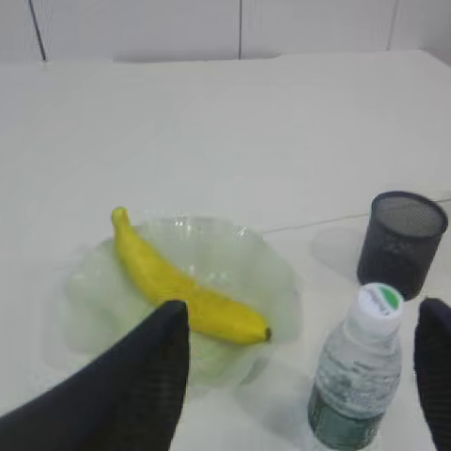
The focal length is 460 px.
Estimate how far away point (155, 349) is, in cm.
9.5
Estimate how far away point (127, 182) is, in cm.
65.5
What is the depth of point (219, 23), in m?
1.001
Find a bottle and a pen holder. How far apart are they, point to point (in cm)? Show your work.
Bottle: at (359, 371), depth ≈ 31.1 cm
Pen holder: at (401, 240), depth ≈ 47.8 cm
Offset across the image ≈ 10.3 cm
Depth offset = 47.8 - 31.1 = 16.7 cm
Distance = √(offset across the image² + depth offset²) = √(10.3² + 16.7²) = 19.6 cm
